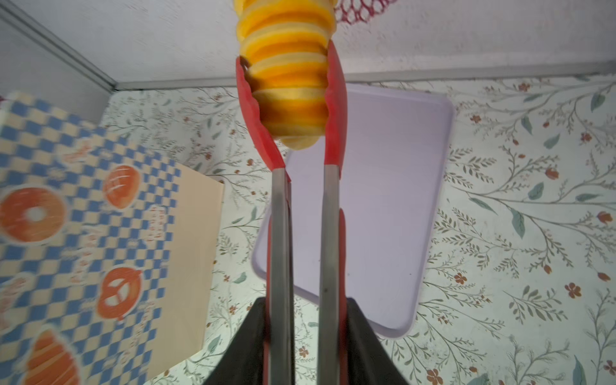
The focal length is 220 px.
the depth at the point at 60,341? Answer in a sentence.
The distance between the lens and the point at 60,341 is 20.0 cm.
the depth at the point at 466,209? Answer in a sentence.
The distance between the lens and the point at 466,209 is 33.2 cm.
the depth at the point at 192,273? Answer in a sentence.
The distance between the lens and the point at 192,273 is 35.6 cm.
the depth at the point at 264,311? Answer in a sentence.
The distance between the lens and the point at 264,311 is 8.5 cm.
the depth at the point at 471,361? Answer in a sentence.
The distance between the lens and the point at 471,361 is 28.1 cm.
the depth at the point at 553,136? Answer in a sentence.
The distance between the lens and the point at 553,136 is 33.3 cm.
